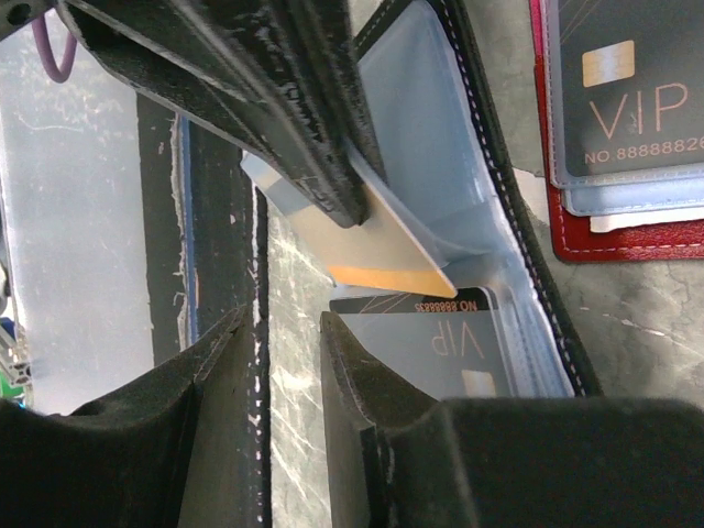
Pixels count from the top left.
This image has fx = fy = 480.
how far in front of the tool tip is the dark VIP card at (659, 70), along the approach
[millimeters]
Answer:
21 millimeters
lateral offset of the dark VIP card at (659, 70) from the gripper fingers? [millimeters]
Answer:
Right 87 millimeters
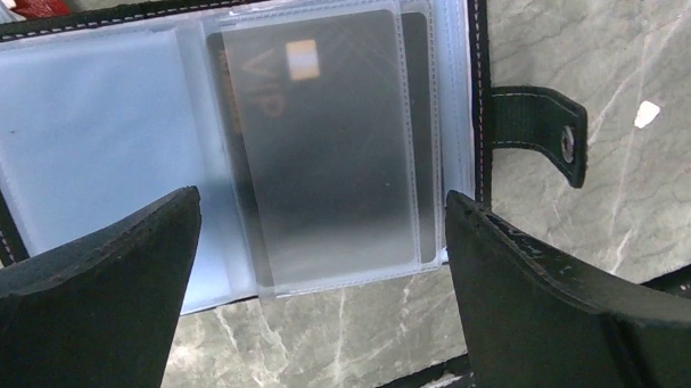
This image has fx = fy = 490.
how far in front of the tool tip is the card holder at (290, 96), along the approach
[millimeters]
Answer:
20 millimeters
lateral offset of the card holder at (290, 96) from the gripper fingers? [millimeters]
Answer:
Left 9 millimeters
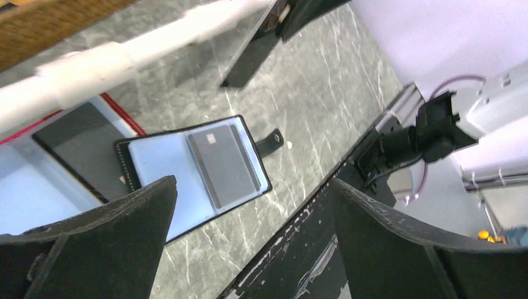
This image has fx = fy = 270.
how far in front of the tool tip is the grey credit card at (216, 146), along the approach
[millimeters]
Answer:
114 millimeters
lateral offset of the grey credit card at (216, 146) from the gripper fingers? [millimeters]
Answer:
Left 47 millimeters
